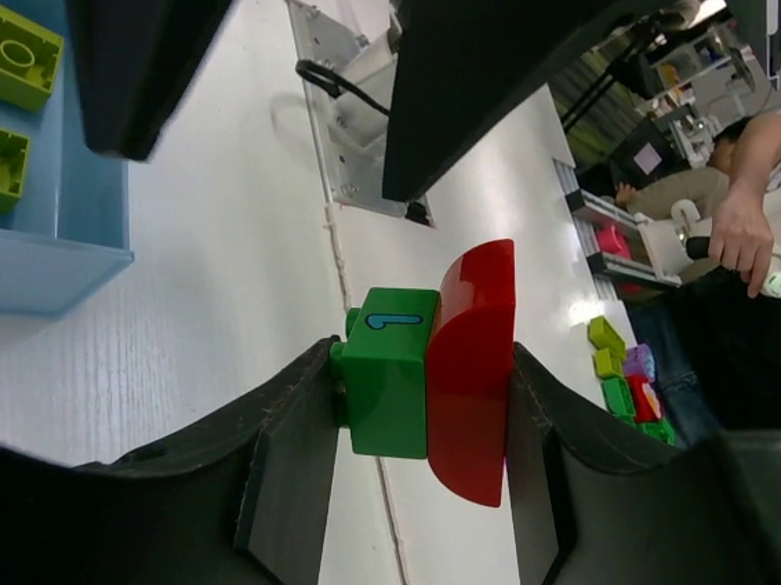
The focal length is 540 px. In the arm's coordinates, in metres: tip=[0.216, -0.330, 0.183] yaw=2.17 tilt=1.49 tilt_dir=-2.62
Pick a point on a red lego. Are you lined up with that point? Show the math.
Red lego: at (473, 323)
Spot straight below the gripper: (150, 474)
Gap right in the picture ≈ -0.016 m (measured parallel to the ground, though from here the point appears right of the landing spot)
Gap up in the picture ≈ -0.011 m (measured parallel to the ground, though from here the point appears above the landing spot)
Picture right, in the arm's axes = (cos(yaw), sin(yaw)) = (cos(2.17), sin(2.17)) = (-0.564, 0.826)
Picture up, in the arm's axes = (-sin(yaw), cos(yaw)) = (-0.826, -0.564)
Move = gap right · picture right + gap up · picture up = -0.016 · (-0.564, 0.826) + (-0.011) · (-0.826, -0.564) = (0.018, -0.007) m
New position = tip + move = (0.216, -0.330) + (0.018, -0.007) = (0.234, -0.337) m
Length of the move = √(0.018² + (-0.007)²) = 0.019 m
Lined up (within 0.02 m)? 0.019 < 0.02, so yes
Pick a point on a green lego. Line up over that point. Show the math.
Green lego: at (378, 364)
Spot straight below the gripper: (150, 474)
Gap right in the picture ≈ -0.022 m (measured parallel to the ground, though from here the point appears right of the landing spot)
Gap up in the picture ≈ -0.014 m (measured parallel to the ground, though from here the point appears above the landing spot)
Picture right, in the arm's axes = (cos(yaw), sin(yaw)) = (cos(2.17), sin(2.17)) = (-0.564, 0.826)
Picture up, in the arm's axes = (-sin(yaw), cos(yaw)) = (-0.826, -0.564)
Move = gap right · picture right + gap up · picture up = -0.022 · (-0.564, 0.826) + (-0.014) · (-0.826, -0.564) = (0.024, -0.010) m
New position = tip + move = (0.216, -0.330) + (0.024, -0.010) = (0.240, -0.340) m
Length of the move = √(0.024² + (-0.010)²) = 0.026 m
Already lined up (within 0.02 m)? 0.026 ≥ 0.02, so no
